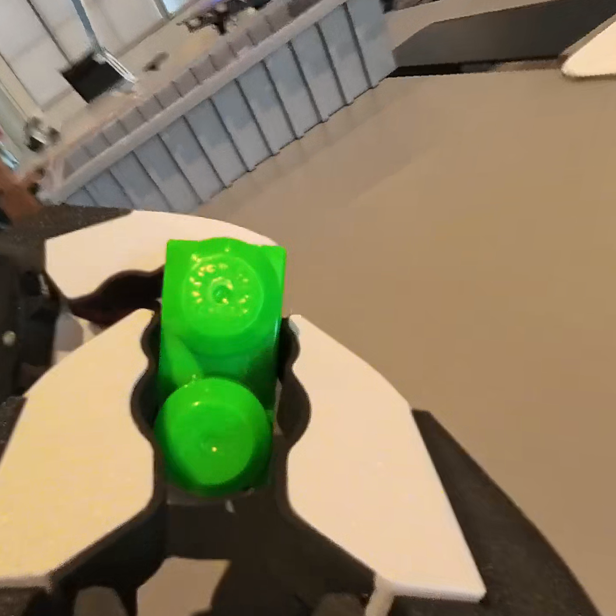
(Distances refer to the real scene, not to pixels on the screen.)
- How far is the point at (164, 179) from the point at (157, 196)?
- ~0.8 in
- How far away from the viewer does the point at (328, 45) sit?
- ~20.3 in
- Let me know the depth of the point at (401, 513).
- ~2.9 in
